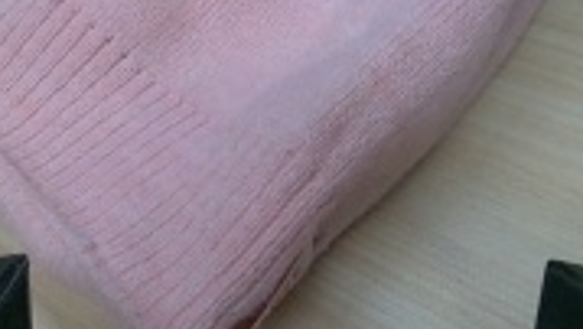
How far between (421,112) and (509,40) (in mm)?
36

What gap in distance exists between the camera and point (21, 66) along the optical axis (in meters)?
0.175

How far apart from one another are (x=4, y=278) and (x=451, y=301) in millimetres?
97

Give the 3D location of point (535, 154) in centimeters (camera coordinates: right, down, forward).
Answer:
(5.5, -0.2, 16.9)

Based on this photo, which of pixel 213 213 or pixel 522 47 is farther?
pixel 522 47

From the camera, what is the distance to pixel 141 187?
15.4 centimetres

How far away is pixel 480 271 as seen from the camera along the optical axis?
15.5 centimetres

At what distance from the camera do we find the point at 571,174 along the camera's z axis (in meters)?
0.165

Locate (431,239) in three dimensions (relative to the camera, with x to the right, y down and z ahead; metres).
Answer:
(0.030, 0.017, 0.160)

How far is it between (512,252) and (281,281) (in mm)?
51

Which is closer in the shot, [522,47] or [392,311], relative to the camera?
[392,311]

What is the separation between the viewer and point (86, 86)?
0.561 feet

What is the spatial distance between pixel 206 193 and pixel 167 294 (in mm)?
23

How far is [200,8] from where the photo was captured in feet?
0.602

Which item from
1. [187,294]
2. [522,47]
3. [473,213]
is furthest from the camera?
[522,47]

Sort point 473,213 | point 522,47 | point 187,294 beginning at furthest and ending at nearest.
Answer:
point 522,47 → point 473,213 → point 187,294

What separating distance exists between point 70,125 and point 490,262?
0.100 meters

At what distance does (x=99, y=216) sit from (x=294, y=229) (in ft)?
0.144

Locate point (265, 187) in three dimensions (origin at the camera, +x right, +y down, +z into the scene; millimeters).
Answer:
(-6, 5, 145)

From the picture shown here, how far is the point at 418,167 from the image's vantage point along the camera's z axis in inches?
6.73

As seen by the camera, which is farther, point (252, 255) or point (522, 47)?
point (522, 47)

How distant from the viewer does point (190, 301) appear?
0.138 meters

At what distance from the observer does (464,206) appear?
0.536ft
